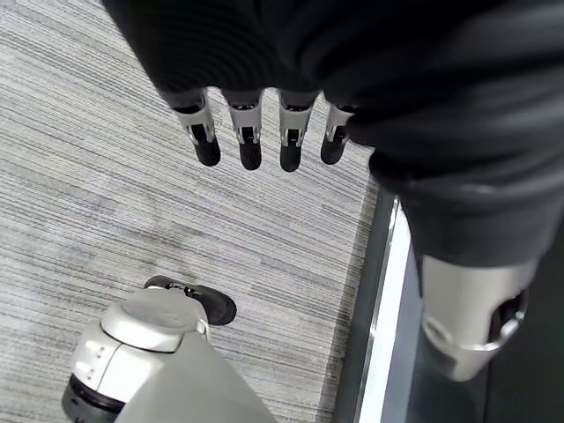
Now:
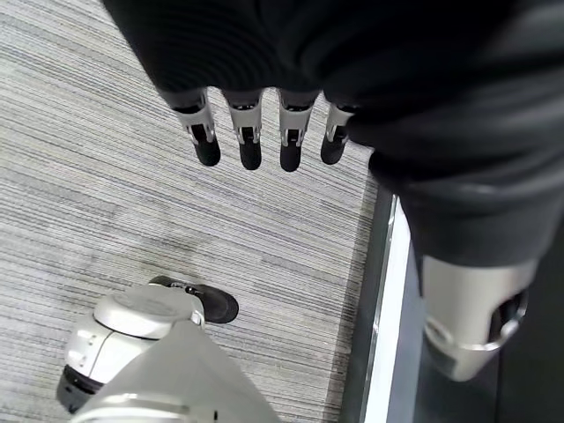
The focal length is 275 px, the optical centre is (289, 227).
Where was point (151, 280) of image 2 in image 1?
[149, 280]
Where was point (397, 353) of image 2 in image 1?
[392, 360]
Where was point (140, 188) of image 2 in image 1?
[141, 185]
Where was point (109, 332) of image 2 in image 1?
[118, 345]
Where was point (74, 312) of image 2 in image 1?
[70, 310]
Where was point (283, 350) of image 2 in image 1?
[279, 353]
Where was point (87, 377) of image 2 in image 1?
[95, 391]
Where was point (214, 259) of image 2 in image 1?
[213, 260]
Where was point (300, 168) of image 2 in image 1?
[301, 170]
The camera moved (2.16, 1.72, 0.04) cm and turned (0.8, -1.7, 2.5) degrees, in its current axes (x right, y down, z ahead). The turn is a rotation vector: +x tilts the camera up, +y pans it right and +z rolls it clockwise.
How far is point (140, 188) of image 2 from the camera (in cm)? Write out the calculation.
Same point in image 1: (141, 185)
Lens distortion: small
Without the rotation = (141, 185) rotated by (-0.8, 1.7, -2.5) degrees = (150, 196)
Shift in x = 150 - 140 = 10 px
Pixels from centre = 150 - 289 = -139 px
Depth = (focal length × move right - pixels from centre × move ahead) / shift = (275 × 2.16 - (-139) × 0.04) / 10 = (594 - (-5.56)) / 10 = 599.56 / 10 = 60.0 cm
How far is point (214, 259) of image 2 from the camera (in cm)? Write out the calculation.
Same point in image 1: (213, 260)
Lens distortion: small
Without the rotation = (213, 260) rotated by (-0.8, 1.7, -2.5) degrees = (223, 267)
Shift in x = 223 - 214 = 9 px, too small to triangulate
Depth by eye ≈ 61.5 cm
